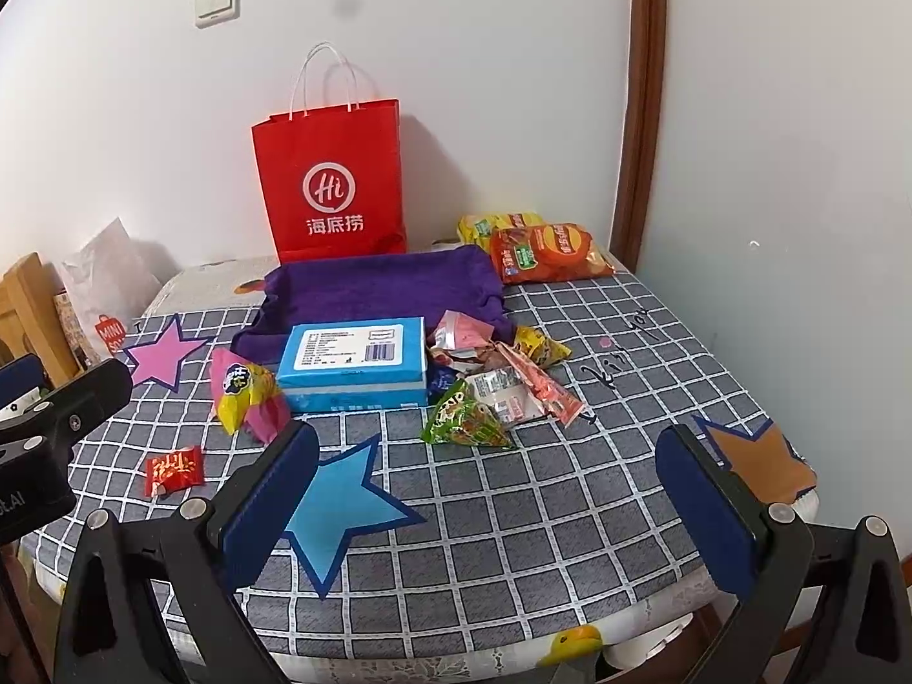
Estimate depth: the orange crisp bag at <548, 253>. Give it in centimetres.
The camera is separated from the orange crisp bag at <548, 253> by 61.9 centimetres.

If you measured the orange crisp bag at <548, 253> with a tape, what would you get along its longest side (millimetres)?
Lengthwise, the orange crisp bag at <548, 253> comes in at around 172 millimetres.

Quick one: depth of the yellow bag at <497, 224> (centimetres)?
The yellow bag at <497, 224> is at a depth of 68.6 centimetres.

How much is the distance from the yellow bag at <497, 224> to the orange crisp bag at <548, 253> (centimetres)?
The estimated distance from the orange crisp bag at <548, 253> to the yellow bag at <497, 224> is 12.1 centimetres.

